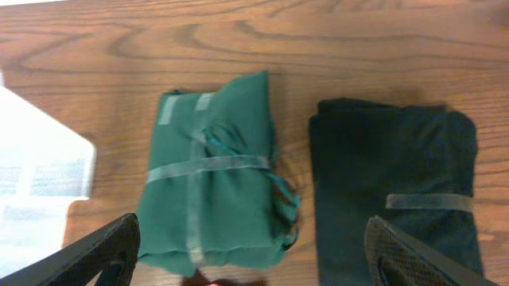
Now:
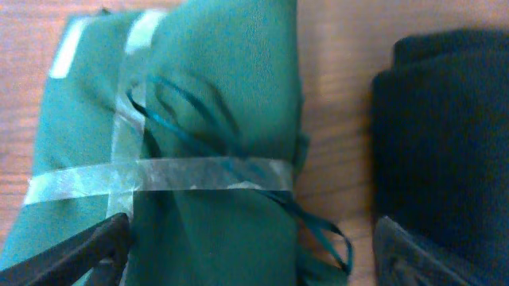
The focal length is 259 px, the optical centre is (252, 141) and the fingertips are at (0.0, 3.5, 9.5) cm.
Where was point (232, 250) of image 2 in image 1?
[244, 193]
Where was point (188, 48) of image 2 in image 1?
[225, 110]
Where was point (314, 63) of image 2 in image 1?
[282, 112]
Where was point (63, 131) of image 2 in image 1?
[166, 148]
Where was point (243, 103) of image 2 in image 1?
[248, 133]
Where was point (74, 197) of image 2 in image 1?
[173, 176]
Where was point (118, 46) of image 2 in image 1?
[192, 110]
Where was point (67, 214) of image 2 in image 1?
[170, 184]
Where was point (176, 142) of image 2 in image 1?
[220, 150]
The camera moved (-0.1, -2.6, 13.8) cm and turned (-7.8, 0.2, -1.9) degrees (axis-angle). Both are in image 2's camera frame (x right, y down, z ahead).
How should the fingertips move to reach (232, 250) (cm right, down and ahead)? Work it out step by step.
Match in image 1: (244, 193)
Lens distortion: small
Without the rotation = (244, 193) rotated by (7.8, -0.2, 1.9) degrees = (242, 157)
Shift in y = 157 − 250 = -93 px
Pixels from centre = 157 − 141 = 16 px
Depth = (focal length × move down − pixels from centre × move ahead) ÷ shift = (259 × (-2.6) − 16 × 13.8) ÷ (-93) = (-673.4 − 220.8) ÷ (-93) = -894.2 ÷ (-93) = 9.6 cm
Right of the camera = (x − centre x) × depth ÷ focal length = (232 − 252) × 9.6 ÷ 259 = -0.7 cm
Down from the camera = (y − centre y) × depth ÷ focal length = (250 − 141) × 9.6 ÷ 259 = 4.0 cm
Offset = (right, down, depth) − fingertips = (-0.7, 4.0, 9.6) − (0.0, 3.5, 9.5) = (-0.7, 0.5, 0.1) cm
Would closing now pinch that exact spot? yes
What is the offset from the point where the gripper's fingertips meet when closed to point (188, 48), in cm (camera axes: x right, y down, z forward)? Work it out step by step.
Match in image 1: (225, 110)
Lens distortion: small
Without the rotation = (225, 110) rotated by (7.8, -0.2, 1.9) degrees = (225, 72)
Shift in x = 225 − 188 = 37 px
Pixels from centre = 225 − 252 = -27 px
Depth = (focal length × move right − pixels from centre × move ahead) ÷ shift = (259 × (-0.1) − (-27) × 13.8) ÷ 37 = (-25.9 − (-372.6)) ÷ 37 = 346.7 ÷ 37 = 9.4 cm
Right of the camera = (x − centre x) × depth ÷ focal length = (188 − 252) × 9.4 ÷ 259 = -2.3 cm
Down from the camera = (y − centre y) × depth ÷ focal length = (48 − 141) × 9.4 ÷ 259 = -3.4 cm
Offset = (right, down, depth) − fingertips = (-2.3, -3.4, 9.4) − (0.0, 3.5, 9.5) = (-2.3, -6.9, -0.1) cm
Would closing now pinch that exact spot? no
